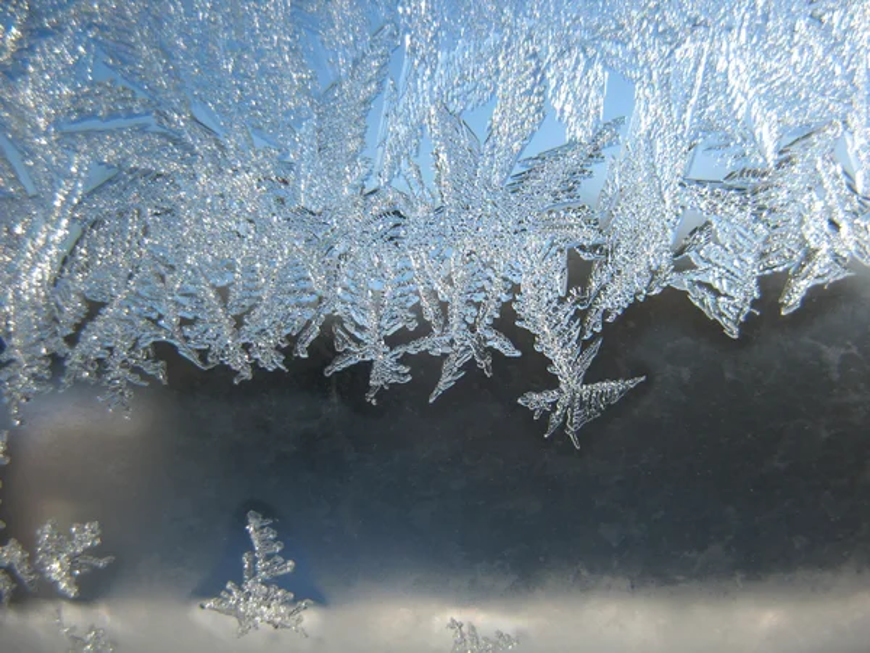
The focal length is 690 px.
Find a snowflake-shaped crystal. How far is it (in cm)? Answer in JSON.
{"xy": [260, 586], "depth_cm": 7.3}
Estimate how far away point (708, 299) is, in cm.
7.1
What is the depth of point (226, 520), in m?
0.07
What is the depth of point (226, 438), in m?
0.07
